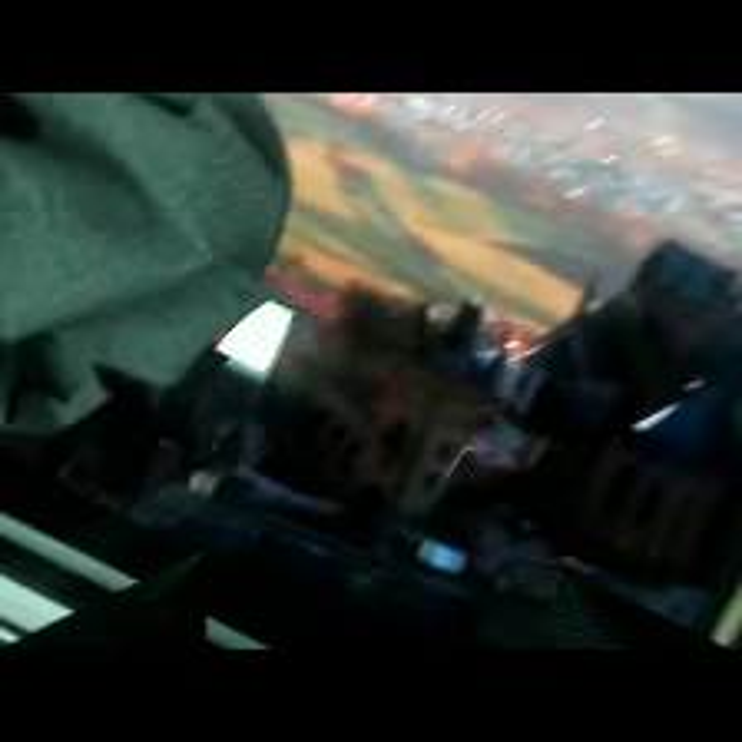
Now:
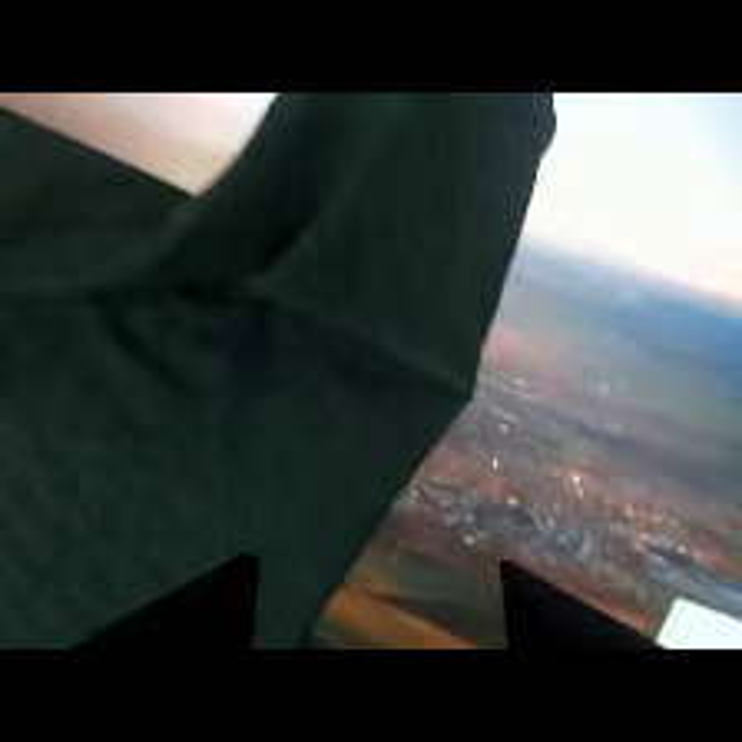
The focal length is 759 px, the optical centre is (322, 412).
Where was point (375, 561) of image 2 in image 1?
[484, 212]
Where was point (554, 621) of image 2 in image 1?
on the gripper
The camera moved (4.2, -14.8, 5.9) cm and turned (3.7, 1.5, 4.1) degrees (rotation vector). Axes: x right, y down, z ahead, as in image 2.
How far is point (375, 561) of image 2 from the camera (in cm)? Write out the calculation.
In image 1: (484, 212)
Lens distortion: small
Without the rotation = (484, 212) rotated by (-3.7, -1.5, -4.1) degrees = (448, 254)
Shift in y = 254 - 561 = -307 px
Pixels from centre = 254 - 412 = -158 px
Depth = (focal length * move down - pixels from centre * move ahead) / shift = (759 * (-14.8) - (-158) * 5.9) / (-307) = (-11233.2 - (-932.2)) / (-307) = -10301 / (-307) = 33.6 cm
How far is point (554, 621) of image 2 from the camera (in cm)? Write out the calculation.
In image 1: it moves with the camera, so can't triangulate
Depth by eye: about 12.6 cm
